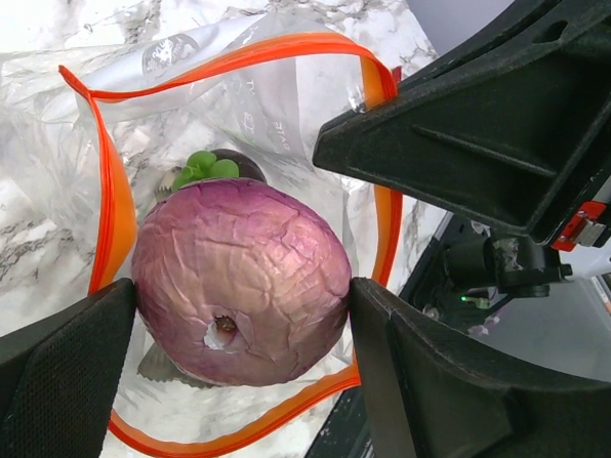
nearest to cam (the spot at pixel column 437, row 239|the spot at pixel column 127, row 290):
the spot at pixel column 127, row 290
depth diff the spot at pixel column 457, row 293 - the spot at pixel column 76, row 131:
26.8 cm
the spot at pixel column 437, row 135 depth:
15.4 cm
